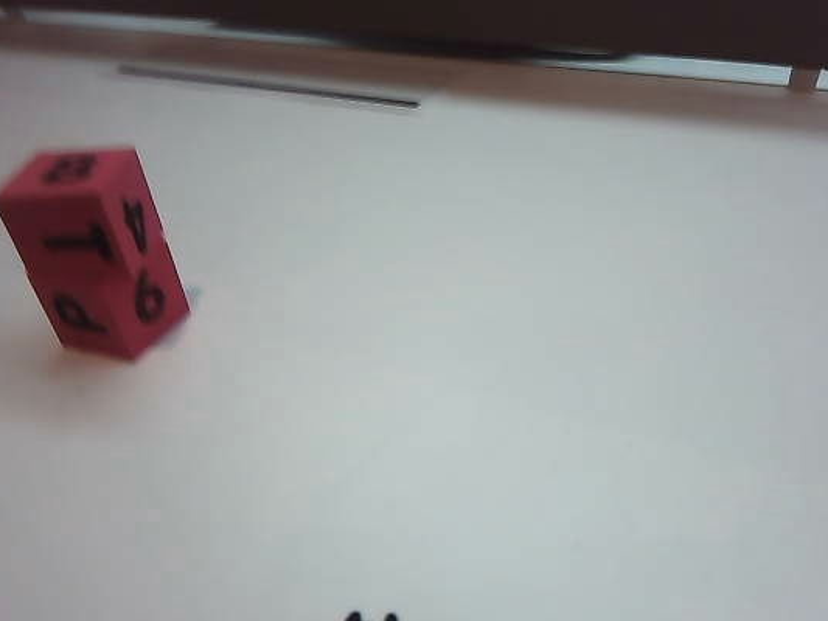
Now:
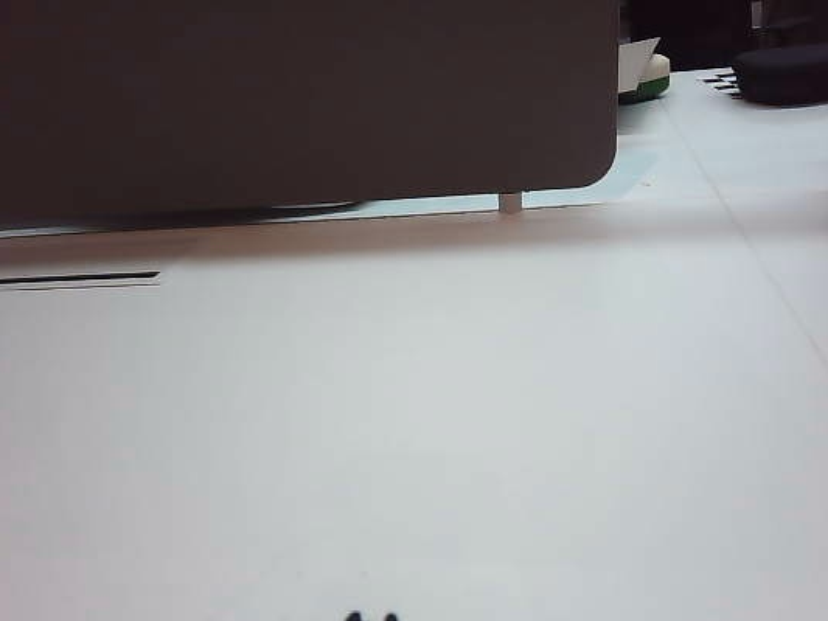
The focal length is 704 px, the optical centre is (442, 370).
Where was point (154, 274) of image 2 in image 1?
[414, 103]
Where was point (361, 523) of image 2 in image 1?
[627, 399]
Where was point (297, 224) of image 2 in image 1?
[557, 69]
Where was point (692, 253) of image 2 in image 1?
out of view
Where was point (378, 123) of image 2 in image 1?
out of view
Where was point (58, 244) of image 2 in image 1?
[321, 56]
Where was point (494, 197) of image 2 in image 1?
[786, 71]
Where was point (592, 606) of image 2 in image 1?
out of view
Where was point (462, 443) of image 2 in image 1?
[734, 341]
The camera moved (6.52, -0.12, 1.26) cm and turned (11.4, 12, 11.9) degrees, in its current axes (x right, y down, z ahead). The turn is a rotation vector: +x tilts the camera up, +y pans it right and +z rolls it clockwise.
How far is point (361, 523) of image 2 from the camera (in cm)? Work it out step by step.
Match in image 1: (627, 399)
Lens distortion: small
With the camera's turn undone = (627, 399) rotated by (-11.4, -12, -11.9) degrees = (495, 515)
Disparity in x = 495 - 361 = 134 px
Pixels from centre = 495 - 442 = 53 px
Depth = (focal length × move right - pixels from centre × move ahead) / disparity = (704 × 6.52 - 53 × 1.26) / 134 = (4590.08 - 66.78) / 134 = 4523.3 / 134 = 33.8 cm
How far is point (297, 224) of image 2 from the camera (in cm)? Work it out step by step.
Match in image 1: (557, 69)
Lens distortion: small
With the camera's turn undone = (557, 69) rotated by (-11.4, -12, -11.9) degrees = (360, 223)
Disparity in x = 360 - 297 = 63 px
Pixels from centre = 360 - 442 = -82 px
Depth = (focal length × move right - pixels from centre × move ahead) / disparity = (704 × 6.52 - (-82) × 1.26) / 63 = (4590.08 - (-103.32)) / 63 = 4693.4 / 63 = 74.5 cm
